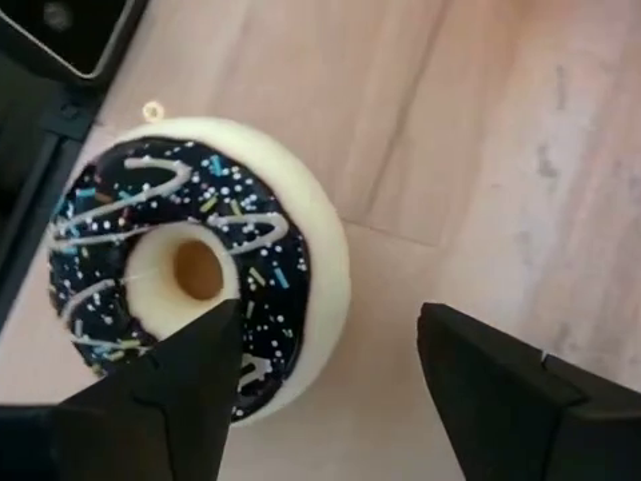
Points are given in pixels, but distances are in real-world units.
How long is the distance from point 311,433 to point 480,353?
58 millimetres

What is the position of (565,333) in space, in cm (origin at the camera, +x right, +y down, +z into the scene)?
(5.9, 2.3, 10.9)

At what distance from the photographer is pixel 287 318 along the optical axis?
0.321 feet

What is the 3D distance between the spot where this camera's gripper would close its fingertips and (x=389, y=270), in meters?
0.02

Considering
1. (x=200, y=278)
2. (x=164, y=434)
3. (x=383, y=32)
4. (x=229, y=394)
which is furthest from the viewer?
(x=383, y=32)

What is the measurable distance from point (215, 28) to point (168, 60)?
0.066 ft

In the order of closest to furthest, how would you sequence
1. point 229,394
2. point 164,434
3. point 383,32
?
1. point 164,434
2. point 229,394
3. point 383,32

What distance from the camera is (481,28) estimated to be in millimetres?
127

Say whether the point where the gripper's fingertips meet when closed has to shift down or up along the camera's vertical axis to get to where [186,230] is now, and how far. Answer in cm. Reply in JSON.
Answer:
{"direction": "up", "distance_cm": 2.1}

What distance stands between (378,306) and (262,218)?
0.04m

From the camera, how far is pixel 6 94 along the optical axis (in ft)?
0.54

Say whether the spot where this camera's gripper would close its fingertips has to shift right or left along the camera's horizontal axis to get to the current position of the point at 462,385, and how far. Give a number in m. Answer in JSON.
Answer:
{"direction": "right", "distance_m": 0.026}

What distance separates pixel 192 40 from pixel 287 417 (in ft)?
0.42

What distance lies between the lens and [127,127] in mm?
146

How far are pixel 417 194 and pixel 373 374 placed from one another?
1.99 inches

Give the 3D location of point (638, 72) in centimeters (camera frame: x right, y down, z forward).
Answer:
(8.1, -4.3, 11.7)

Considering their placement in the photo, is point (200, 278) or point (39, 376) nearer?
point (200, 278)

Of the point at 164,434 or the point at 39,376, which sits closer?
the point at 164,434

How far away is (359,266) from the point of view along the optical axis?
122mm

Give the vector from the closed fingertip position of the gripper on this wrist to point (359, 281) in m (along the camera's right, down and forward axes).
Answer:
(0.009, -0.007, 0.011)

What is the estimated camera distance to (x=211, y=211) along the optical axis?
0.10m

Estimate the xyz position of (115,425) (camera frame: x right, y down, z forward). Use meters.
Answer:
(-0.022, 0.020, 0.044)

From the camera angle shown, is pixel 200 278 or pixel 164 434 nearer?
pixel 164 434

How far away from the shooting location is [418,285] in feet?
0.39

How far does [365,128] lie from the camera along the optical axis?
129 millimetres

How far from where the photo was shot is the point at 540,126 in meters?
0.12

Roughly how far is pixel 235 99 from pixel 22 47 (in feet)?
0.22
